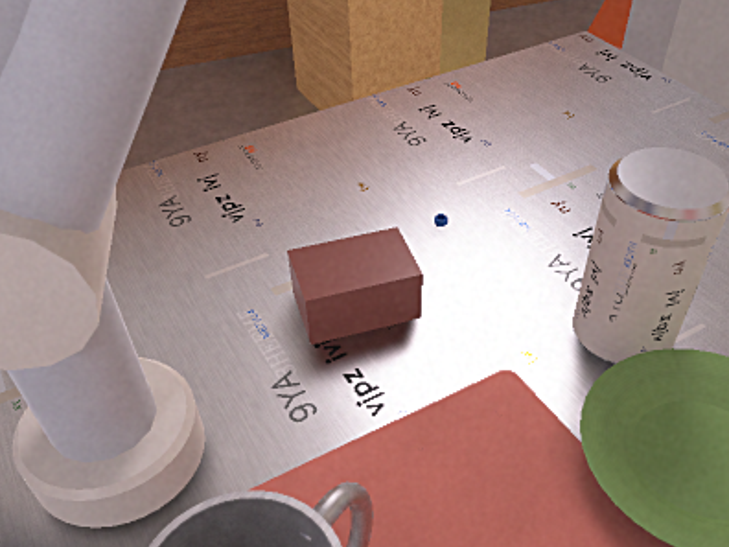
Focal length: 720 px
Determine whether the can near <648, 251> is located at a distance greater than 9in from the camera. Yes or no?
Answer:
Yes.
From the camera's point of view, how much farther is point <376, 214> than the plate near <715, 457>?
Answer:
~7.3in.
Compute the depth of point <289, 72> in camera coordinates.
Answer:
~109.2in.
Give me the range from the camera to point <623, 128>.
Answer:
~25.9in.
